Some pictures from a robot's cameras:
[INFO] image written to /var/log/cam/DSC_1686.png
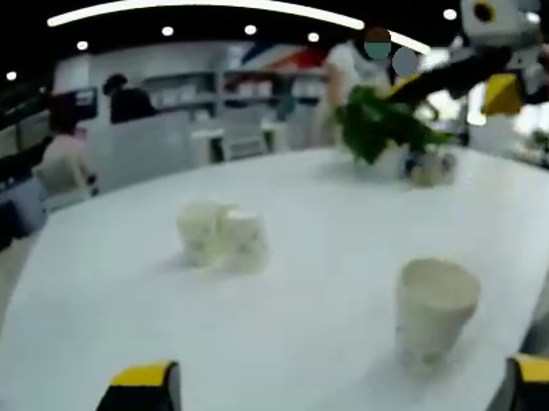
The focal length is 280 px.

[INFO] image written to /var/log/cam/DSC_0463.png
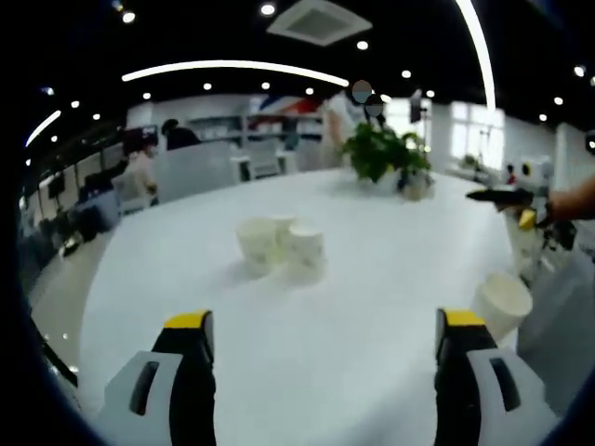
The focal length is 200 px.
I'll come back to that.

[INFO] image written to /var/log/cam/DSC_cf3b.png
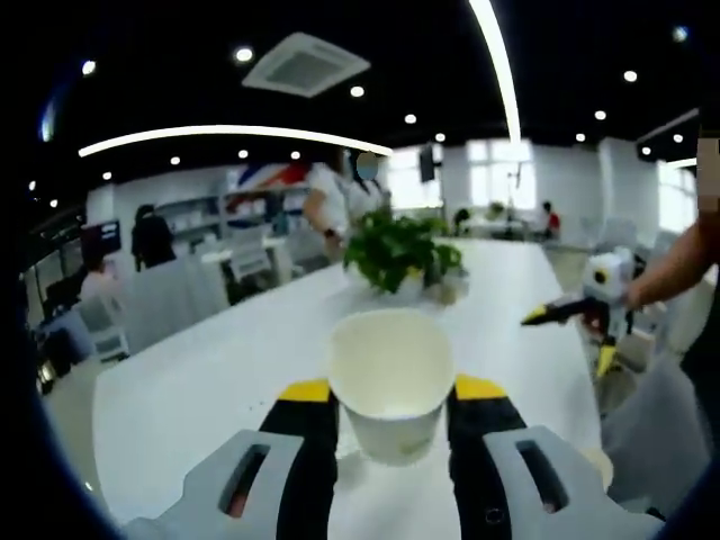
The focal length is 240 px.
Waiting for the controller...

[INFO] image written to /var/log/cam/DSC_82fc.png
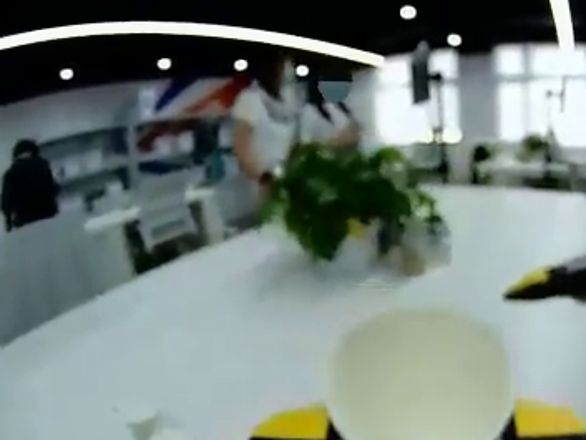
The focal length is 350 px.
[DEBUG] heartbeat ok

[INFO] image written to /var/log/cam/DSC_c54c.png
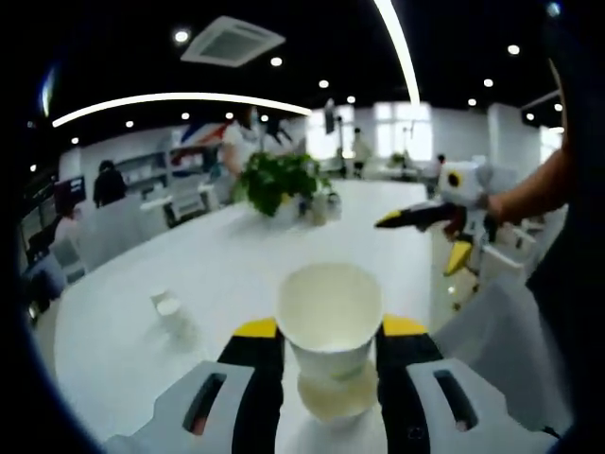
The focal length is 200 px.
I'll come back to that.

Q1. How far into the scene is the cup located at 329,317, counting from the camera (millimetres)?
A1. 91

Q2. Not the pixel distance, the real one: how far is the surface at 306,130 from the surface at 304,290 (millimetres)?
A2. 6442

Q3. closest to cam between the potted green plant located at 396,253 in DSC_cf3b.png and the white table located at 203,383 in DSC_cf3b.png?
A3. white table

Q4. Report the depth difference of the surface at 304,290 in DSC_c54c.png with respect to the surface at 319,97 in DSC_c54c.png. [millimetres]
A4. -4859

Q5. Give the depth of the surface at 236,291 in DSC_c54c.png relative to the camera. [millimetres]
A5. 413

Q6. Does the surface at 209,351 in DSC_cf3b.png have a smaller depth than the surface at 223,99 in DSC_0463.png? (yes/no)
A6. Yes

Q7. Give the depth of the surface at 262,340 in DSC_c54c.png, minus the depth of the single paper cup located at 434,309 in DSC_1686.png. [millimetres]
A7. -87

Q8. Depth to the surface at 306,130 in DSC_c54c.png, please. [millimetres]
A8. 5677

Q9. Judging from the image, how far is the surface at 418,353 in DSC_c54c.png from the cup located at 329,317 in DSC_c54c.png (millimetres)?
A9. 45

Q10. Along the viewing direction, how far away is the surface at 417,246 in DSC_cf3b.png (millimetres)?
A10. 693

